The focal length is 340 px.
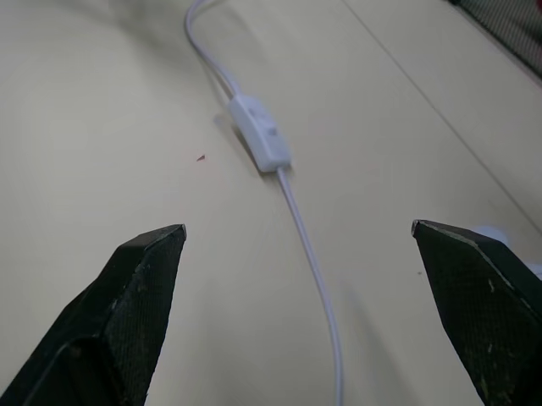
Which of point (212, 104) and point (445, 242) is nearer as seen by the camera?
point (445, 242)

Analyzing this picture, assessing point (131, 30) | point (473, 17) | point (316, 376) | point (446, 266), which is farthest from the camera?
point (473, 17)

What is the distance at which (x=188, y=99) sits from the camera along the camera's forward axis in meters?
0.258

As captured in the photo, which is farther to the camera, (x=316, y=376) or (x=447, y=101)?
(x=447, y=101)

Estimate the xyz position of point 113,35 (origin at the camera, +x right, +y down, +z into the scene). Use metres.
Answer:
(-0.129, -0.141, 0.277)

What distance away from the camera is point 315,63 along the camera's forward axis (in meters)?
0.315

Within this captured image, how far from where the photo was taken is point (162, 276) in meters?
0.083

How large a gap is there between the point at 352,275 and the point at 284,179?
7.9 cm

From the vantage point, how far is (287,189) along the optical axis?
0.763ft

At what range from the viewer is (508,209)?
269 millimetres

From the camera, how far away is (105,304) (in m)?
0.060

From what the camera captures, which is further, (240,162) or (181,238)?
(240,162)

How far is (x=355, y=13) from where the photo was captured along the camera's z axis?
38.0 cm

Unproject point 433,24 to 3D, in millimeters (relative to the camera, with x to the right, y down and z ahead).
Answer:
(202, -217, 401)

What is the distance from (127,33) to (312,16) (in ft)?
0.636

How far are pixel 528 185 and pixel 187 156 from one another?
290 mm

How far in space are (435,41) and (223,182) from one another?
32.6 centimetres

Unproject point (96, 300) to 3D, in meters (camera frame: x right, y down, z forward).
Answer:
(-0.032, 0.018, 0.061)

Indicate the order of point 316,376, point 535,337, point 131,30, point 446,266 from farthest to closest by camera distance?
point 131,30 → point 316,376 → point 446,266 → point 535,337

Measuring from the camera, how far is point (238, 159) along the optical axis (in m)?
0.238

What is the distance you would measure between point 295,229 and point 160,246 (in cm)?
14.3

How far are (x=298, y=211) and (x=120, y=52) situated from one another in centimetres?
19.4

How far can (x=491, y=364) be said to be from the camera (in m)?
0.067
